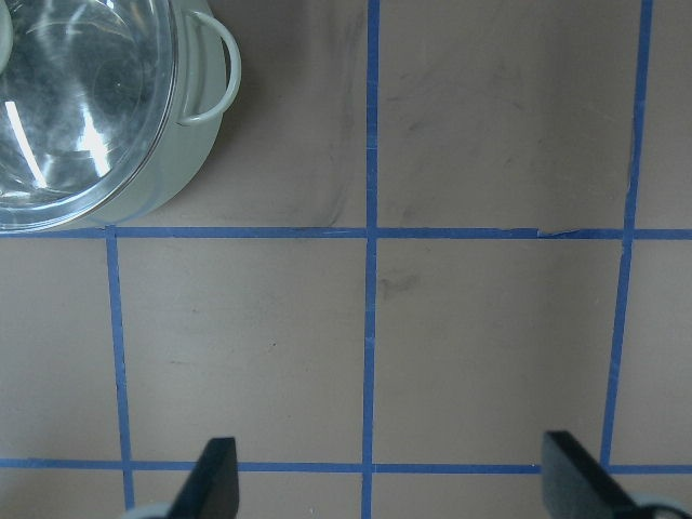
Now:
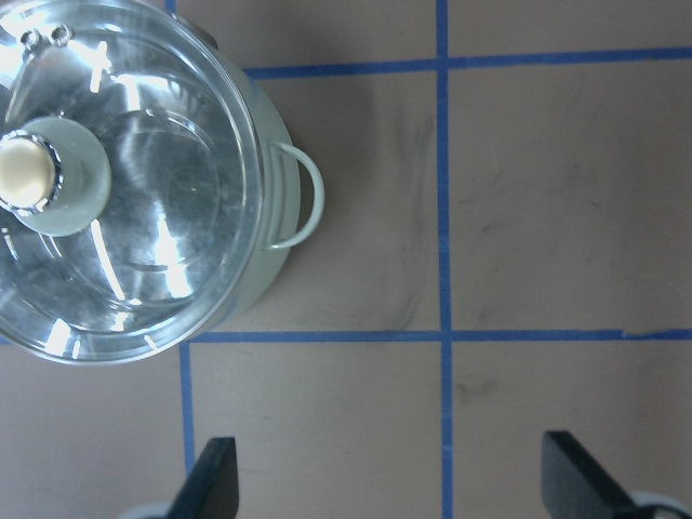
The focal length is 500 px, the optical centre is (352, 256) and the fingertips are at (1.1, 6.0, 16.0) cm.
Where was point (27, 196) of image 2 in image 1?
out of view
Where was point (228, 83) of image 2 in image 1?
out of view
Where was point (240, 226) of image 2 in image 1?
[155, 97]
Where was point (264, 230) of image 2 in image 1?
[179, 100]
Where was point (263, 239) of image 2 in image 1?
[178, 110]
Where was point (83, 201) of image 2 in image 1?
out of view
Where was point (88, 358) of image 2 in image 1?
out of view
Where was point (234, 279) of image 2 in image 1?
[148, 149]
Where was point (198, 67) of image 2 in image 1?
out of view
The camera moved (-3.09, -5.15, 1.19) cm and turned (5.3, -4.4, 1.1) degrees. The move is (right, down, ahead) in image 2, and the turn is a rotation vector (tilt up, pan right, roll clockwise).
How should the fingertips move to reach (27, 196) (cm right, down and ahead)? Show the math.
In image 1: out of view, so can't triangulate
Depth by eye ~ 26.5 cm
Right of the camera = (x - centre x) * depth / focal length = (27 - 352) * 26.5 / 500 = -17.2 cm
Down from the camera = (y - centre y) * depth / focal length = (196 - 256) * 26.5 / 500 = -3.2 cm
Offset = (right, down, depth) - fingertips = (-17.2, -3.2, 26.5) - (1.1, 6.0, 16.0) = (-18.3, -9.2, 10.5) cm
Between the fingers? no
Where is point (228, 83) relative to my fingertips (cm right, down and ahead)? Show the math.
In image 1: out of view, so can't triangulate
Depth by eye ~ 31.5 cm
Right of the camera = (x - centre x) * depth / focal length = (228 - 352) * 31.5 / 500 = -7.8 cm
Down from the camera = (y - centre y) * depth / focal length = (83 - 256) * 31.5 / 500 = -10.9 cm
Offset = (right, down, depth) - fingertips = (-7.8, -10.9, 31.5) - (1.1, 6.0, 16.0) = (-8.9, -16.9, 15.5) cm
Between the fingers? no
